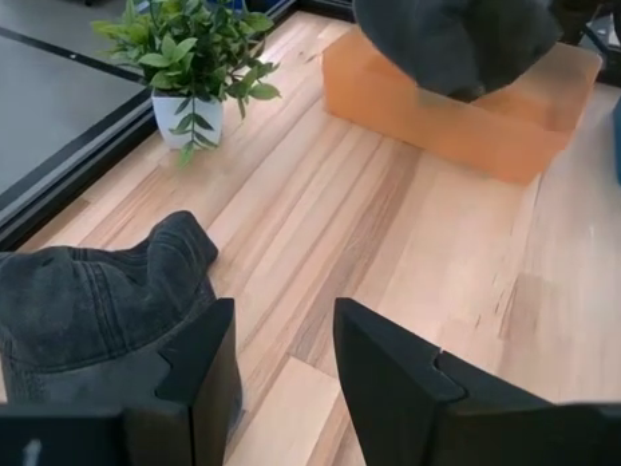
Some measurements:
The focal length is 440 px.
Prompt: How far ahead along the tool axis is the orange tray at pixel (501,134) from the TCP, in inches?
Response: 12.3 inches

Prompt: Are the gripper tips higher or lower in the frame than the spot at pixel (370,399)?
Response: higher

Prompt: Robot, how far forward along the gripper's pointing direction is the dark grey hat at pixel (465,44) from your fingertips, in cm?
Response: 31.9 centimeters

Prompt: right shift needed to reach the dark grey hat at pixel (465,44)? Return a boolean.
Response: true

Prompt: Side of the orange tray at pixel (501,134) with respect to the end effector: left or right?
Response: right

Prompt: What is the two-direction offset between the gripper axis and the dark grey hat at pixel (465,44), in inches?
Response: right 7.1 inches, up 3.6 inches

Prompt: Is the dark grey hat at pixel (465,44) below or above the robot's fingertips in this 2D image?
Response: above

